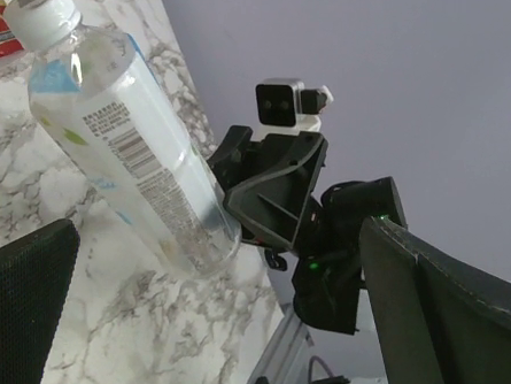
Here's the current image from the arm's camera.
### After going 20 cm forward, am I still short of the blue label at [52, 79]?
no

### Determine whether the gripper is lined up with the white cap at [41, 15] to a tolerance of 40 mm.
no

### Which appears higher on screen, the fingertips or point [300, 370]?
the fingertips

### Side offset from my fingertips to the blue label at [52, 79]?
left: 8.1 cm

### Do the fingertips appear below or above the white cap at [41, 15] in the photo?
below

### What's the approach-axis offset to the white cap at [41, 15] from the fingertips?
11.0 cm

